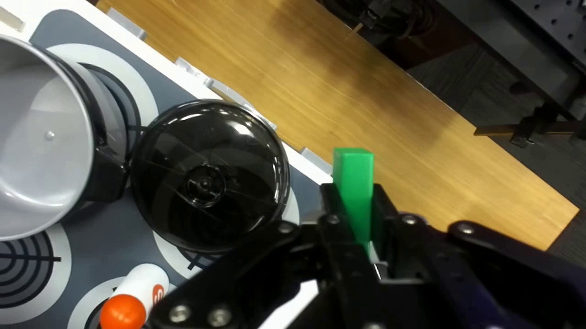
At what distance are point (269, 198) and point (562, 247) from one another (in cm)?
141.4

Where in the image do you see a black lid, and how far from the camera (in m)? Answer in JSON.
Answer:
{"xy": [202, 180], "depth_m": 0.248}

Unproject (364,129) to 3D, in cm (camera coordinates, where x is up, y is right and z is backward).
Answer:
(8.6, 16.6, -78.4)

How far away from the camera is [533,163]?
1175mm

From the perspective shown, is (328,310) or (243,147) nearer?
(328,310)

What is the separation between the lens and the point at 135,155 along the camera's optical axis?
9.87 inches

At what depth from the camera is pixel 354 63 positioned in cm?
76.1

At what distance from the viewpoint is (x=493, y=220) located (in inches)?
32.92

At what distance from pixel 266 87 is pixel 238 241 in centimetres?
54.9

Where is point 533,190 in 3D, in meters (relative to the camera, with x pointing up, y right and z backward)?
(-0.060, 0.593, -0.830)

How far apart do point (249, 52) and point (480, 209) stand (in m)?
0.670

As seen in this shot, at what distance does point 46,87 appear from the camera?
0.252 metres

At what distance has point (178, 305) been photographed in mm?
85

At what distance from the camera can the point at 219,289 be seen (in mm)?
90

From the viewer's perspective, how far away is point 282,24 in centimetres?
74.1

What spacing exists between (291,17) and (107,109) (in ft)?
1.982

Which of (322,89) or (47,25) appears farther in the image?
(322,89)

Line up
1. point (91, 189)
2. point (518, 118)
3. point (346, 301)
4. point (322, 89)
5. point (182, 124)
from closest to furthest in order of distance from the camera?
point (346, 301) → point (91, 189) → point (182, 124) → point (322, 89) → point (518, 118)
